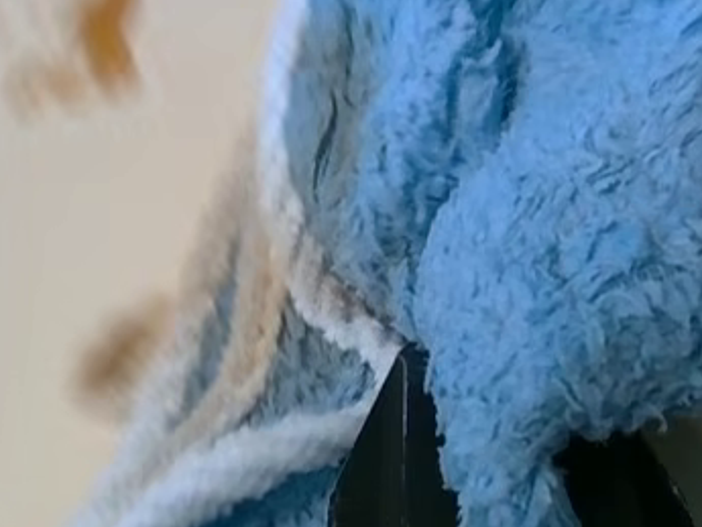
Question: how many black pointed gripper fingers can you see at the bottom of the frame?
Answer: There are two black gripper fingers at the bottom.

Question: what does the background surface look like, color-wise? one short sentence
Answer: It's a plain, pale beige surface with a few blurry brown patches.

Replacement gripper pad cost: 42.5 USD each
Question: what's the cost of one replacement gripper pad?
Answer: One replacement gripper pad costs 42.5 USD.

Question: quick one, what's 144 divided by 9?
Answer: It's 16

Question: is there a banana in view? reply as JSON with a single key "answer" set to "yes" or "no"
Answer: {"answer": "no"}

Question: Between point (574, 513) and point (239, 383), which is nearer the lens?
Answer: point (574, 513)

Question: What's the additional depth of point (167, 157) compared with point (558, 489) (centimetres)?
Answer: 9.3 centimetres

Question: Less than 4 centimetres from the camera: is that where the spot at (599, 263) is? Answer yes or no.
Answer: no

